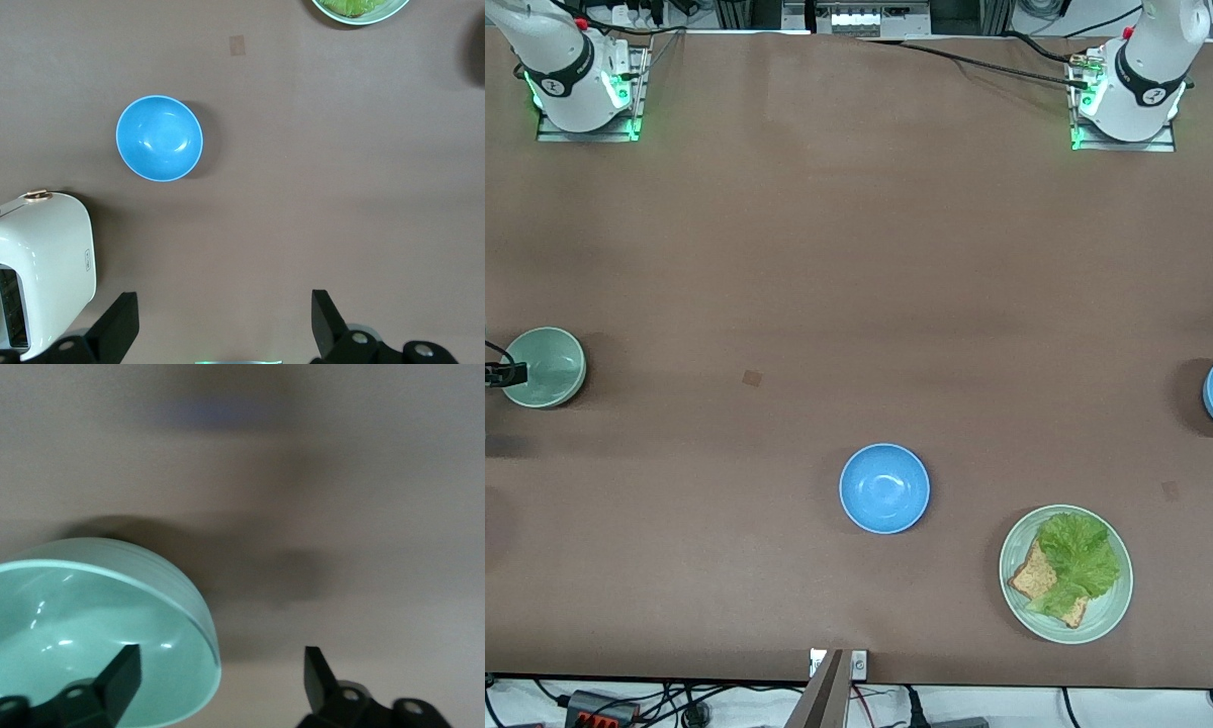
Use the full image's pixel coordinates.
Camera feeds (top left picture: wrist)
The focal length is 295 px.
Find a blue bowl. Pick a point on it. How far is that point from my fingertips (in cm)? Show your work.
Where the fingertips would meet: at (226, 296), depth: about 16.4 cm
Blue bowl: at (159, 138), depth: about 49.7 cm
Ahead = object depth - fingertip depth = 49.7 - 16.4 = 33.3 cm
Right of the fingertips: about -13.4 cm
Down from the fingertips: about -14.2 cm
Total distance = sqrt(ahead^2 + right^2 + down^2) = sqrt(33.3^2 + (-13.4)^2 + (-14.2)^2) = 38.6 cm
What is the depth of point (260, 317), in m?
0.617
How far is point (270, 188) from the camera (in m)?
0.541
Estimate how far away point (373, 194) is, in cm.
54.9
